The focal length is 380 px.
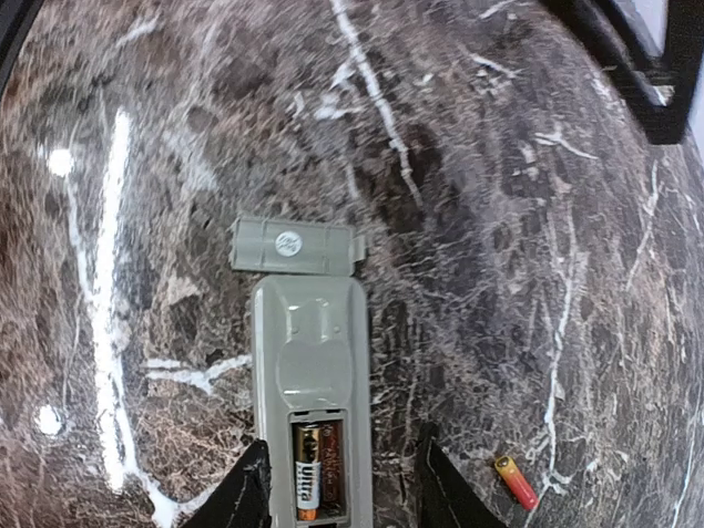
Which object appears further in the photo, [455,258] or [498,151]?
[498,151]

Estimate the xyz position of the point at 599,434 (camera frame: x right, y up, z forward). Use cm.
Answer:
(17.5, -11.9, 21.0)

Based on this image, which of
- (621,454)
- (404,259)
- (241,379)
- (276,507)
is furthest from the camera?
(621,454)

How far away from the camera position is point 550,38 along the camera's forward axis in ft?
0.889

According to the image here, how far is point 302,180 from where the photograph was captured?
0.178 metres

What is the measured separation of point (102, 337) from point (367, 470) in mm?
129

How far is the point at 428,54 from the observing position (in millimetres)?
218

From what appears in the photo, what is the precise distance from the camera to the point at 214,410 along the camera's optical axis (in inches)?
5.85

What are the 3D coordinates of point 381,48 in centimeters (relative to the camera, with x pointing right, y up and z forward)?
(1.9, 13.3, 20.8)

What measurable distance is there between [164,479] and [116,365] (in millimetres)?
55

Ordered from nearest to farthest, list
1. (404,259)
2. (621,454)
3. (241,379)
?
(241,379), (404,259), (621,454)

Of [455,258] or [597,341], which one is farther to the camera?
[597,341]

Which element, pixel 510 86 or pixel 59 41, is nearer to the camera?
pixel 59 41

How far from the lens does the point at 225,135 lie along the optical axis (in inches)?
6.73

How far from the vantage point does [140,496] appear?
0.130 meters

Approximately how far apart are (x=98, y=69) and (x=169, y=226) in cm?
10.6

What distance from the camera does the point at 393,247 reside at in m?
0.186

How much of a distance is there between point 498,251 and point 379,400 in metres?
0.105

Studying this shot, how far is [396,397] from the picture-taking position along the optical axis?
0.173 meters

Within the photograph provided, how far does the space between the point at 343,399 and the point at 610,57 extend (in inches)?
6.23

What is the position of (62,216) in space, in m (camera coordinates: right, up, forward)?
(-0.135, 0.022, 0.141)

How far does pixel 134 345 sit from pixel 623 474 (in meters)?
0.342

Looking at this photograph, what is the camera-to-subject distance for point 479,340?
19.1cm
